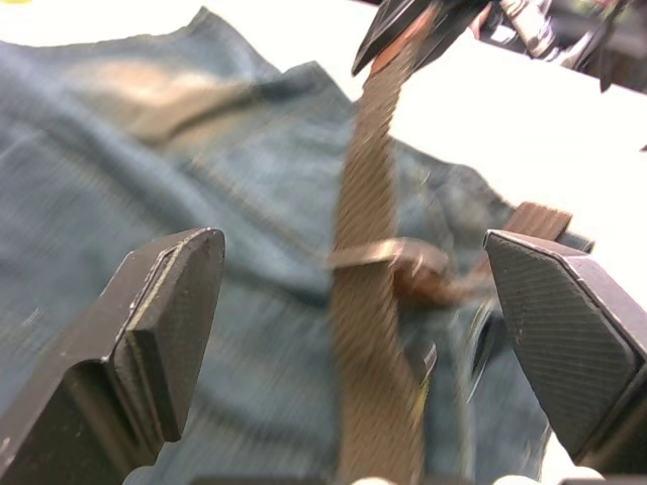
[request] The surface at 452,366 to the surface at 384,294, how far?
[reply] ~62mm
[request] How much distance separates the camera from the surface at 452,366?
[reply] ~188mm
[request] depth of the surface at 90,130
[reply] ~284mm
[request] So which is further, the surface at 94,243 or the surface at 187,158?
[reply] the surface at 187,158
[request] Depth estimate for the surface at 284,80, please.
[reply] ~407mm
